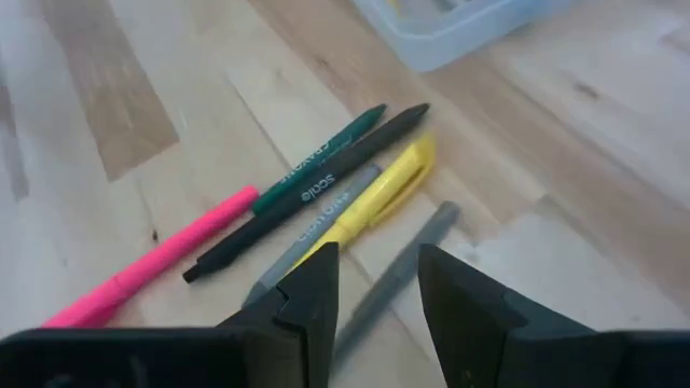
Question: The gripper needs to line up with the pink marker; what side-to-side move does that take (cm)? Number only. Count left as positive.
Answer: 12.7

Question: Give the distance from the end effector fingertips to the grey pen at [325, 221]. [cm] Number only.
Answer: 6.1

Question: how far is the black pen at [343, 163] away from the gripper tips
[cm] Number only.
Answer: 7.5

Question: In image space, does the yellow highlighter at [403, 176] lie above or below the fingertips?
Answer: above

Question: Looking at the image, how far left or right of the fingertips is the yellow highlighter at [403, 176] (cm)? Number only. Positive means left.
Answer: -1.6

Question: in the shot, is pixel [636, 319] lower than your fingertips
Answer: yes

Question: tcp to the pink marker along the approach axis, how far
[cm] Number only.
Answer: 3.3

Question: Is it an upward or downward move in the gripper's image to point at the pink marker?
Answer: down

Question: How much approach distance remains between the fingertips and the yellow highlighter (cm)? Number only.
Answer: 6.0

